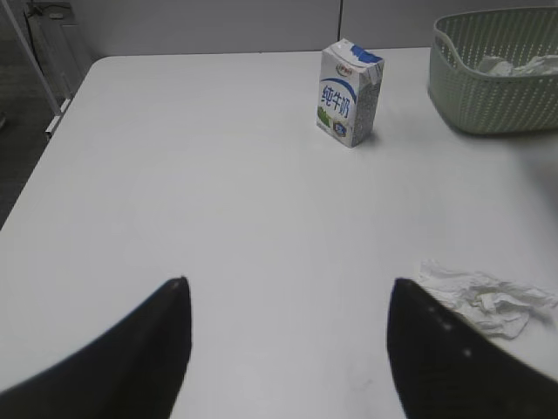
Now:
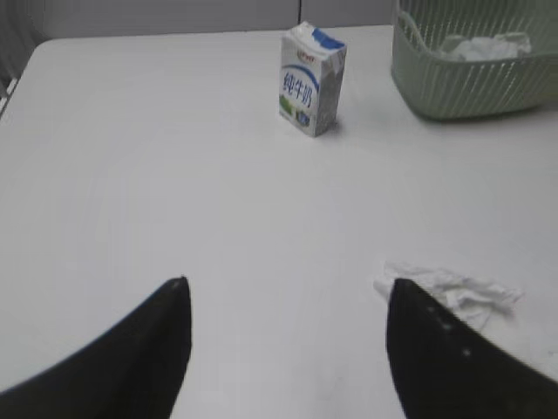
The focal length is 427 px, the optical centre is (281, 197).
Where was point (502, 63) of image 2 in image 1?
[540, 79]
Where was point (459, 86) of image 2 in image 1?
[496, 100]
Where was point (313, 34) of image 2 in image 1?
[352, 49]
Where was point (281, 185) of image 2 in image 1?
[317, 190]
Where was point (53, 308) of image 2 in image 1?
[100, 292]
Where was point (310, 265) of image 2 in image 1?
[345, 265]
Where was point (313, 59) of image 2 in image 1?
[351, 72]
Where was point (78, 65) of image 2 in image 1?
[133, 79]
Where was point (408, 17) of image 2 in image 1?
[445, 37]
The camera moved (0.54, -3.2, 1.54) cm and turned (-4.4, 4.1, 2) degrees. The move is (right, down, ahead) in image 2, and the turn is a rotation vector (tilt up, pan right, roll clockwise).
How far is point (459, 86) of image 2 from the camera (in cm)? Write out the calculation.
Same point in image 1: (496, 100)
Lens distortion: small
Without the rotation = (496, 100) rotated by (4.4, -4.1, -2) degrees = (459, 62)
Disparity in y = 62 − 86 = -24 px
Pixels from centre = 62 − 197 = -135 px
Depth = (focal length × move down − pixels from centre × move ahead) ÷ disparity = (427 × (-3.2) − (-135) × 1.54) ÷ (-24) = (-1366.4 − (-207.9)) ÷ (-24) = -1158.5 ÷ (-24) = 48.3 cm
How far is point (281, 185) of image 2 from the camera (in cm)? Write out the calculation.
Same point in image 1: (317, 190)
Lens distortion: small
Without the rotation = (317, 190) rotated by (4.4, -4.1, -2) degrees = (286, 156)
Disparity in y = 156 − 185 = -29 px
Pixels from centre = 156 − 197 = -41 px
Depth = (focal length × move down − pixels from centre × move ahead) ÷ disparity = (427 × (-3.2) − (-41) × 1.54) ÷ (-29) = (-1366.4 − (-63.14)) ÷ (-29) = -1303.26 ÷ (-29) = 44.9 cm
